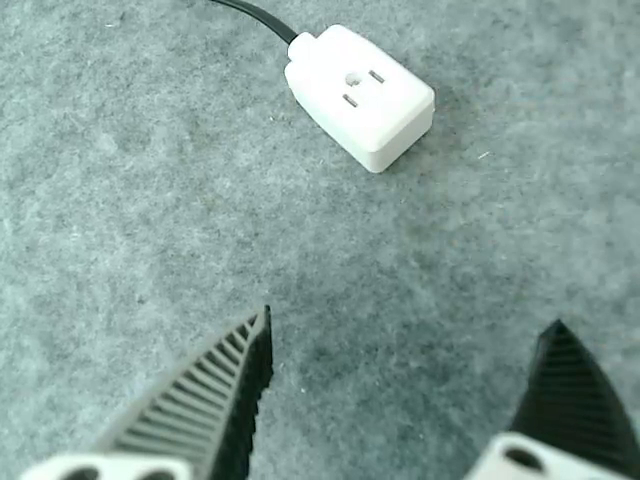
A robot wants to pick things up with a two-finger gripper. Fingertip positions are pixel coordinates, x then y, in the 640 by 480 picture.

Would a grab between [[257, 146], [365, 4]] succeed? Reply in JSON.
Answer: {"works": true}

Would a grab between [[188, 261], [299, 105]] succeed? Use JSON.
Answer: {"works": false, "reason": "finger_hits_object"}

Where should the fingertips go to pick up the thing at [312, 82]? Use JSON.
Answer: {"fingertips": [[300, 147], [405, 53]]}

